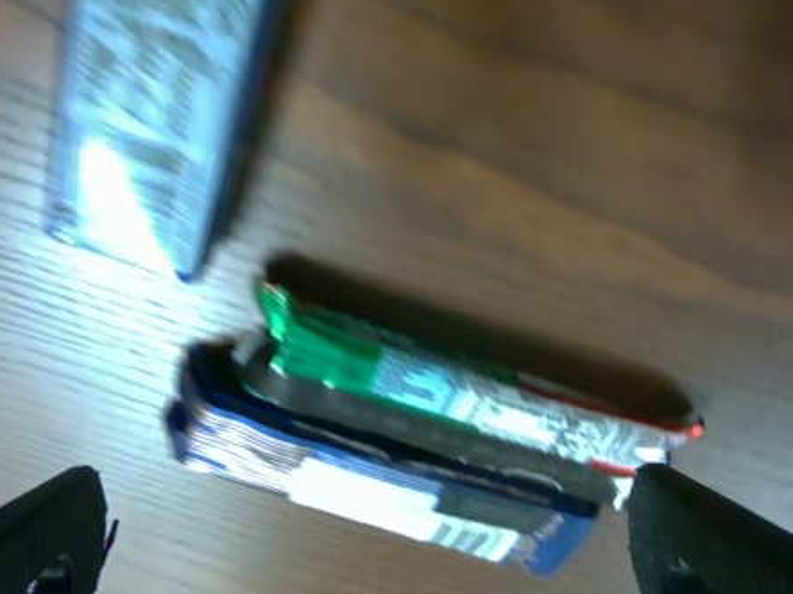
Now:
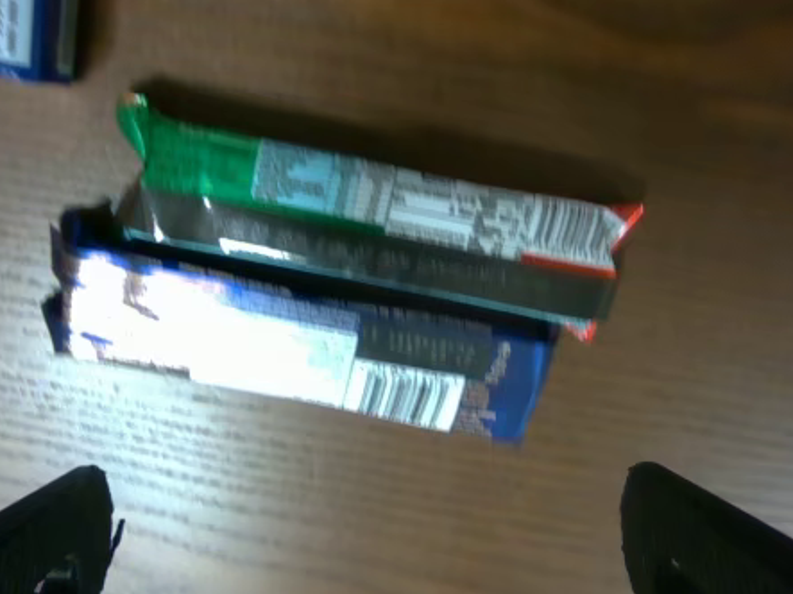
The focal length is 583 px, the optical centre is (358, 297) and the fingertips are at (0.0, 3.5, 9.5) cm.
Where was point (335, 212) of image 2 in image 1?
[440, 411]
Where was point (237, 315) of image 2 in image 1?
[338, 470]
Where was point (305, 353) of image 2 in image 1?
[390, 501]
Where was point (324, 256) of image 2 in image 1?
[422, 439]
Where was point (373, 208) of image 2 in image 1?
[472, 414]
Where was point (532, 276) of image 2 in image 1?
[595, 475]
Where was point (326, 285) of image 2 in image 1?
[418, 458]
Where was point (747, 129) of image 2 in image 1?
out of view
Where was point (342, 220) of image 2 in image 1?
[445, 418]
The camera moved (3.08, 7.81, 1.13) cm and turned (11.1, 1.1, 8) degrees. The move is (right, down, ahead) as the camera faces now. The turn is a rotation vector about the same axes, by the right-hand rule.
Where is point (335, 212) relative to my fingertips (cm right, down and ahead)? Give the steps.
Match in image 1: (440, 411)
Lens distortion: small
Without the rotation = (440, 411) rotated by (-11.1, -1.1, -8) degrees = (457, 521)
Disparity in y = 521 - 212 = 309 px
Pixels from centre = 521 - 297 = 224 px
Depth = (focal length * move down - pixels from centre * move ahead) / disparity = (583 * 7.81 - 224 * 1.13) / 309 = (4553.23 - 253.12) / 309 = 4300.11 / 309 = 13.9 cm
Right of the camera = (x - centre x) * depth / focal length = (335 - 358) * 13.9 / 583 = -0.5 cm
Down from the camera = (y - centre y) * depth / focal length = (212 - 297) * 13.9 / 583 = -2.0 cm
From the fingertips = (right, down, depth) - fingertips = (-0.5, -2.0, 13.9) - (0.0, 3.5, 9.5) = (-0.5, -5.5, 4.4) cm
Between the fingers? no
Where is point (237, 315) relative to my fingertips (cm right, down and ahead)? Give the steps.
Match in image 1: (338, 470)
Lens distortion: small
Without the rotation = (338, 470) rotated by (-11.1, -1.1, -8) degrees = (359, 604)
Disparity in y = 604 - 315 = 289 px
Pixels from centre = 604 - 297 = 307 px
Depth = (focal length * move down - pixels from centre * move ahead) / disparity = (583 * 7.81 - 307 * 1.13) / 289 = (4553.23 - 346.91) / 289 = 4206.32 / 289 = 14.6 cm
Right of the camera = (x - centre x) * depth / focal length = (237 - 358) * 14.6 / 583 = -3.0 cm
Down from the camera = (y - centre y) * depth / focal length = (315 - 297) * 14.6 / 583 = 0.5 cm
From the fingertips = (right, down, depth) - fingertips = (-3.0, 0.5, 14.6) - (0.0, 3.5, 9.5) = (-3.0, -3.0, 5.1) cm
Between the fingers? no
